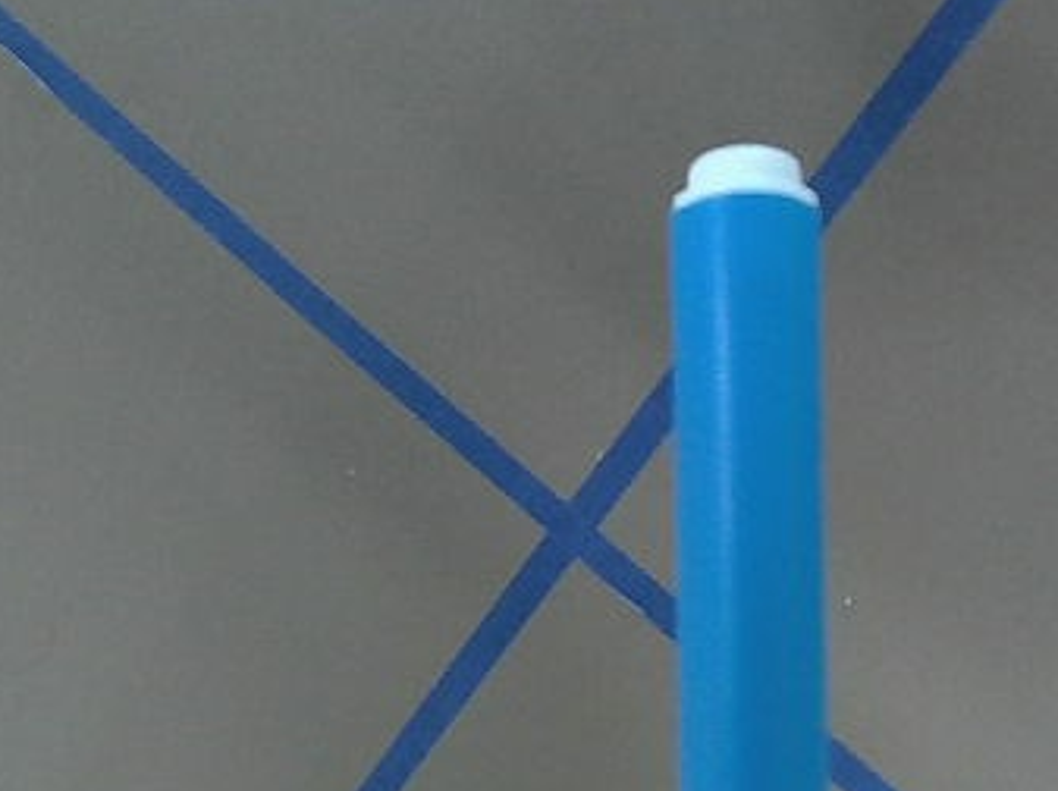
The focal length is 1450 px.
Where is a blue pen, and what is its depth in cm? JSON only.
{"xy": [745, 211], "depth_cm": 13.9}
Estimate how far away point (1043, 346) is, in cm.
32.6
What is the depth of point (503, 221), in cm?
37.0
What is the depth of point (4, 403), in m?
0.445
